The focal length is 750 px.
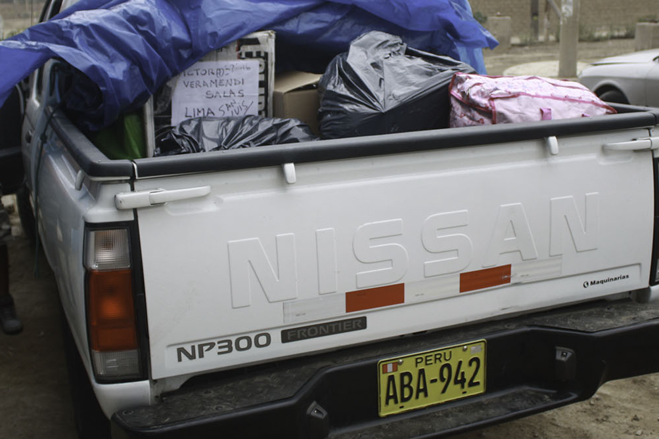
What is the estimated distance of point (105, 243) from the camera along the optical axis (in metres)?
1.98

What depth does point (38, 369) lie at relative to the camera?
149 inches

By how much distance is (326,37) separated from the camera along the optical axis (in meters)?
3.36

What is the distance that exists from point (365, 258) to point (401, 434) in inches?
20.5

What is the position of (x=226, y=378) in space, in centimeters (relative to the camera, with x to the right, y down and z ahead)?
(-30, 46, 218)

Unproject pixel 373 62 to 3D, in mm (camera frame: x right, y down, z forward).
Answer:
(174, -625, 2943)

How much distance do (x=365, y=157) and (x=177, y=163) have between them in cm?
55

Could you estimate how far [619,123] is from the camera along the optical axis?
2455mm

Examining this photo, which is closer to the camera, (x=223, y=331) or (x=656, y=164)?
(x=223, y=331)

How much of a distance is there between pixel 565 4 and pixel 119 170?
12.8m

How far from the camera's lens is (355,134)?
9.01 feet

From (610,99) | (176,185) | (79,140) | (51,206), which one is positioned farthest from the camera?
(610,99)

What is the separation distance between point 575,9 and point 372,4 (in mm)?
10976

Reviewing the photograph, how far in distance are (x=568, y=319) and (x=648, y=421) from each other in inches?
40.1

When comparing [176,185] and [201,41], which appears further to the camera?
[201,41]

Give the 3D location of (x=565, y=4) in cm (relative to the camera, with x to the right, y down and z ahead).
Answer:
(421, -385, 1329)

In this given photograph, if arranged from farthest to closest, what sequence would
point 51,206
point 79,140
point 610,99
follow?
point 610,99 > point 51,206 > point 79,140

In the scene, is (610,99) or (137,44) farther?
(610,99)

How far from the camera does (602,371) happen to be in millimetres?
2426

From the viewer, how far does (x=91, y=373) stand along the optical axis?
2.10 meters

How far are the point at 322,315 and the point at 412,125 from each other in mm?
950

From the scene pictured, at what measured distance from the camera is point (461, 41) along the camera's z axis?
3657 millimetres

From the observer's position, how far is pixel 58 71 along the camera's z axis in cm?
322
